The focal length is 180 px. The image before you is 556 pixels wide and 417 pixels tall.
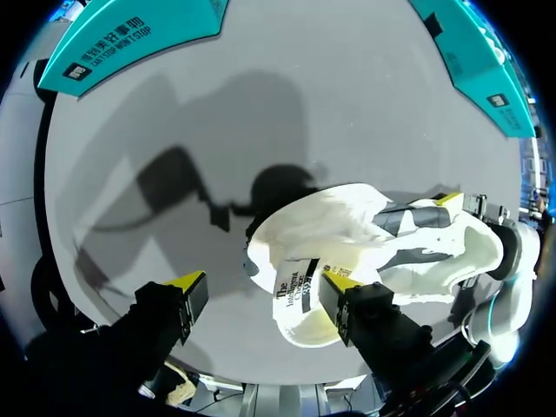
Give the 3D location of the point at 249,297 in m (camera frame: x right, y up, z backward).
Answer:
(-0.028, -0.113, -0.213)

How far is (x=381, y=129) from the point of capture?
17.3 cm

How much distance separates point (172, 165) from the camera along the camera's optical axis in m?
0.191

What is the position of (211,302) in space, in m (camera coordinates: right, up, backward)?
(-0.083, -0.129, -0.218)

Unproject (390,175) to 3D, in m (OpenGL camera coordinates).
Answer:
(0.139, 0.038, -0.181)

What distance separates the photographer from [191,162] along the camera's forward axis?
0.189 m

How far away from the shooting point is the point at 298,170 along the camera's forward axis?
186 mm

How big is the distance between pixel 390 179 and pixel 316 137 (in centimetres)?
10.1

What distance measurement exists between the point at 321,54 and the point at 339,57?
22 mm

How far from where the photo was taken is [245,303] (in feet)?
0.705

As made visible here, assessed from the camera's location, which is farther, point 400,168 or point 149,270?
point 149,270

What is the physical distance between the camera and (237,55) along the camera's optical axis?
16.5cm

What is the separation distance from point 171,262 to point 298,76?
27.8 cm

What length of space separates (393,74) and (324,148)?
0.162 metres

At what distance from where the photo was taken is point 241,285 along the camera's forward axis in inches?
8.29

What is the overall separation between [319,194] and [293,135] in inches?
2.62

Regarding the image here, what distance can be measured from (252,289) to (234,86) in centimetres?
24.3

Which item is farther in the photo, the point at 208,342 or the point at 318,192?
the point at 208,342

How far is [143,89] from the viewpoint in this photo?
6.85 inches

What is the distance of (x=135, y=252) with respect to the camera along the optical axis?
213 millimetres

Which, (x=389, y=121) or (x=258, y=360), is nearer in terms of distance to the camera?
(x=389, y=121)
